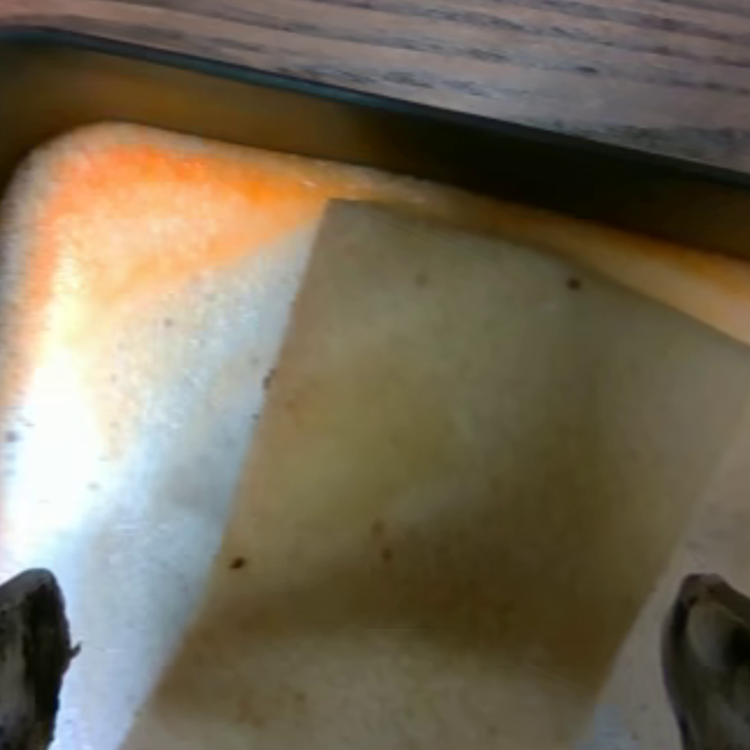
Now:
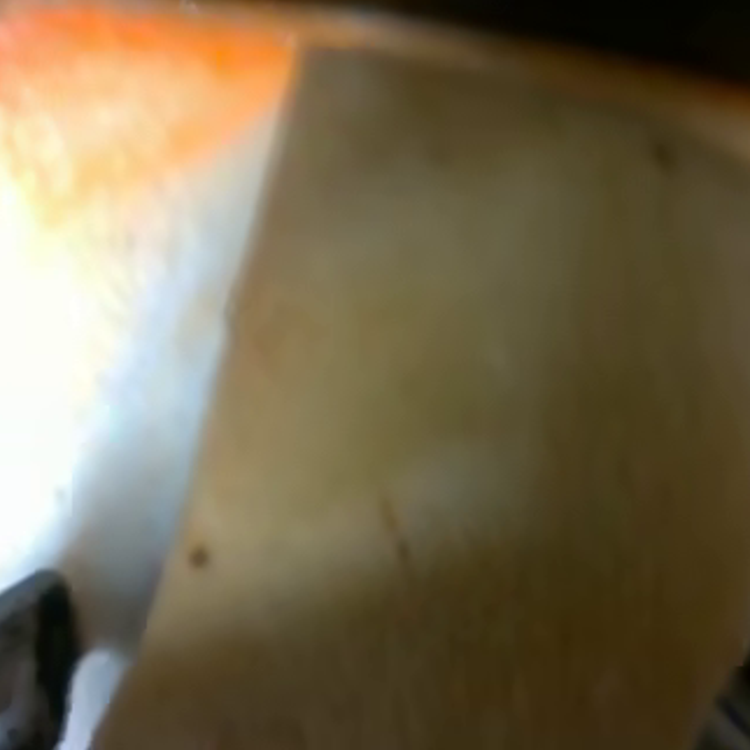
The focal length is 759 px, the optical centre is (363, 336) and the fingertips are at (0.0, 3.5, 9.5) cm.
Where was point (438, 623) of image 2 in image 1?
[411, 611]
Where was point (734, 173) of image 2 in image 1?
[622, 296]
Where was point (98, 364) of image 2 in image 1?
[136, 413]
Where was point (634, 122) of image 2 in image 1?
[555, 258]
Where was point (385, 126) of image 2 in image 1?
[385, 257]
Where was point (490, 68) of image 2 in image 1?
[455, 214]
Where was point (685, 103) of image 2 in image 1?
[590, 242]
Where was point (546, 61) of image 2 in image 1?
[493, 209]
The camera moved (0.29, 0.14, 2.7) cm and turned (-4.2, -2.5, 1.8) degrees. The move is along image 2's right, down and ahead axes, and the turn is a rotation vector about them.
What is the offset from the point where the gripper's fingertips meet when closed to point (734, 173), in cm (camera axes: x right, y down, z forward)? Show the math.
In image 1: (622, 296)
Lens distortion: small
With the camera's turn undone = (622, 296) rotated by (4.2, 2.5, -1.8) degrees = (659, 230)
Parallax in x = 659 − 734 = -75 px
Pixels from centre = 659 − 363 = 296 px
Depth = (focal length × move right − pixels from centre × move ahead) / parallax = (759 × 0.29 − 296 × 2.7) / (-75) = (220.11 − 799.2) / (-75) = -579.09 / (-75) = 7.7 cm
Right of the camera = (x − centre x) × depth / focal length = (734 − 363) × 7.7 / 759 = 3.8 cm
Down from the camera = (y − centre y) × depth / focal length = (173 − 336) × 7.7 / 759 = -1.7 cm
Offset = (right, down, depth) − fingertips = (3.8, -1.7, 7.7) − (0.0, 3.5, 9.5) = (3.8, -5.2, -1.8) cm
If I closed now, would that point be between the fingertips? no
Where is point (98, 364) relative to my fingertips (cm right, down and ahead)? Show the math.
In image 1: (136, 413)
Lens distortion: small
With the camera's turn undone = (136, 413) rotated by (4.2, 2.5, -1.8) degrees = (174, 363)
Parallax in x = 174 − 98 = 76 px
Pixels from centre = 174 − 363 = -189 px
Depth = (focal length × move right − pixels from centre × move ahead) / parallax = (759 × 0.29 − (-189) × 2.7) / 76 = (220.11 − (-510.3)) / 76 = 730.41 / 76 = 9.6 cm
Right of the camera = (x − centre x) × depth / focal length = (98 − 363) × 9.6 / 759 = -3.4 cm
Down from the camera = (y − centre y) × depth / focal length = (364 − 336) × 9.6 / 759 = 0.4 cm
Offset = (right, down, depth) − fingertips = (-3.4, 0.4, 9.6) − (0.0, 3.5, 9.5) = (-3.4, -3.1, 0.1) cm
If I closed now, would that point be between the fingertips? no
